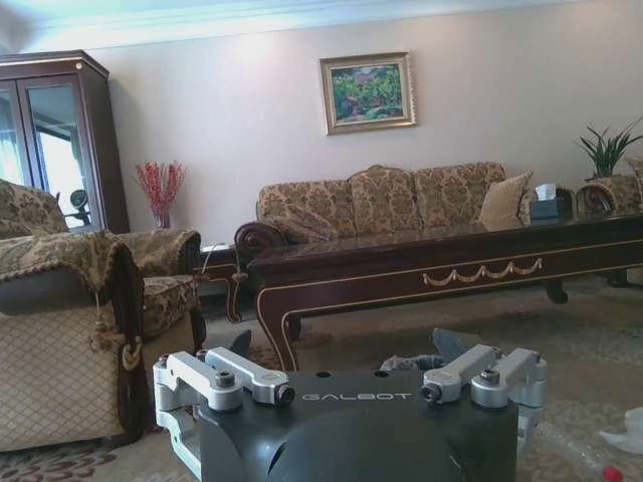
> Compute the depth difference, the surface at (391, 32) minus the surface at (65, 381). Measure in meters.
2.31 m.
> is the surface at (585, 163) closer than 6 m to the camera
Yes.
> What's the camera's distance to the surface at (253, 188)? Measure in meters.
3.48 m.
